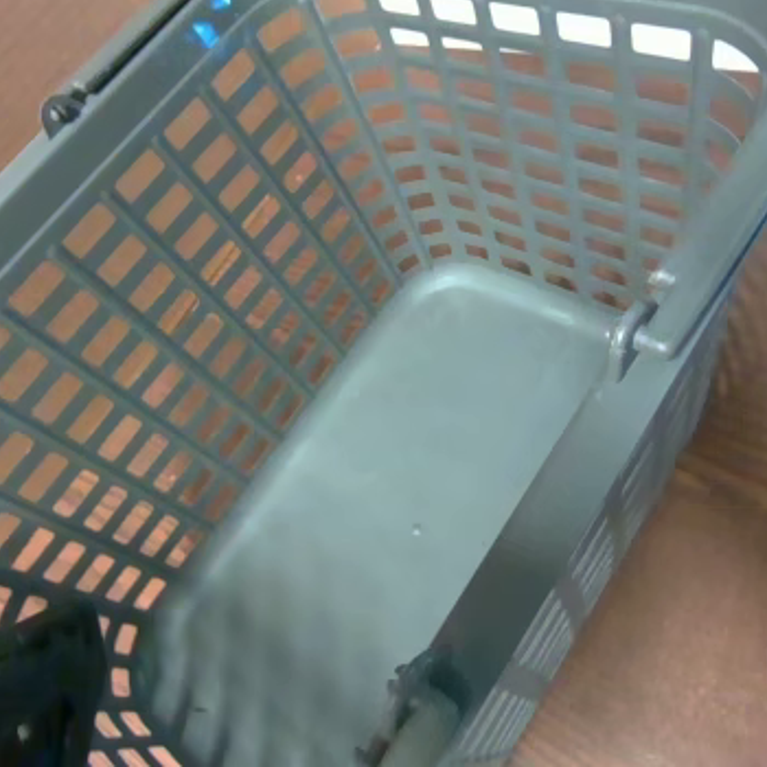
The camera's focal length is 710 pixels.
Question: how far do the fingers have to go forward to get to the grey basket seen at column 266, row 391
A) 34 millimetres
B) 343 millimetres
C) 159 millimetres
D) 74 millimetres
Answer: B) 343 millimetres

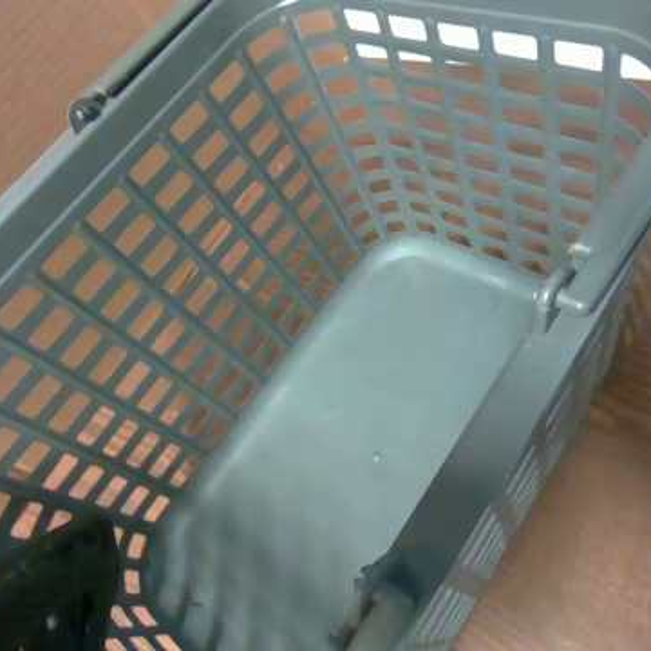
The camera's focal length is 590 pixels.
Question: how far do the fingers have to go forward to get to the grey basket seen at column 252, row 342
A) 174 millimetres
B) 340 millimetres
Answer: B) 340 millimetres

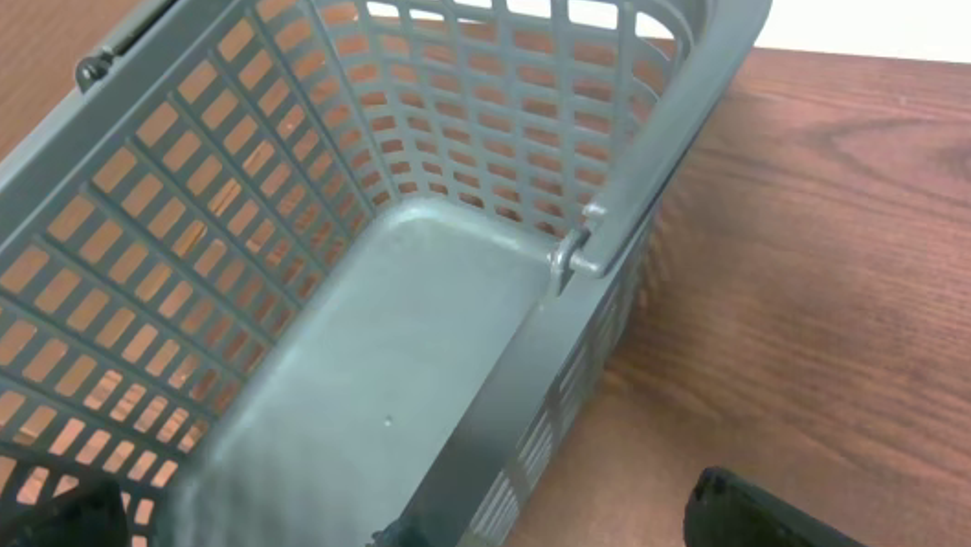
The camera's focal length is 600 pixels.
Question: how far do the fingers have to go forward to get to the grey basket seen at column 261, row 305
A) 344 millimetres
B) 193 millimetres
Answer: A) 344 millimetres

